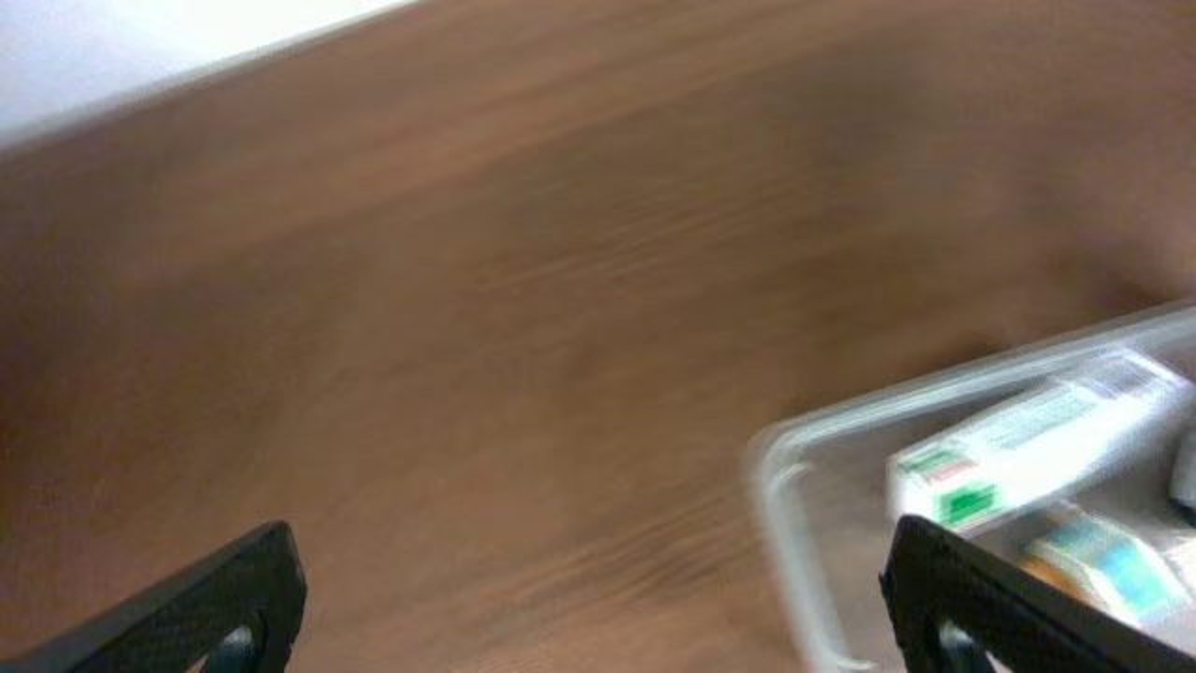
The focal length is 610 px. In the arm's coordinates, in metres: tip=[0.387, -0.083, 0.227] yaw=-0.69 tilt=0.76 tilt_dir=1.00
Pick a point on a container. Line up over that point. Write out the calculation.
Container: at (819, 455)
Where the gripper would land: (645, 534)
Gap right in the image ≈ 0.093 m
Gap up in the image ≈ 0.042 m
Image right, in the arm's axes = (cos(yaw), sin(yaw)) = (cos(-0.69), sin(-0.69)) = (0.771, -0.637)
Image up, in the arm's axes = (-sin(yaw), cos(yaw)) = (0.637, 0.771)
Move = gap right * image right + gap up * image up = 0.093 * (0.771, -0.637) + 0.042 * (0.637, 0.771) = (0.098, -0.027) m
New position = tip + move = (0.387, -0.083) + (0.098, -0.027) = (0.485, -0.110) m
Length of the move = sqrt(0.098^2 + (-0.027)^2) = 0.102 m
Lined up before moving (within 0.02 m)? 0.102 >= 0.02, so no
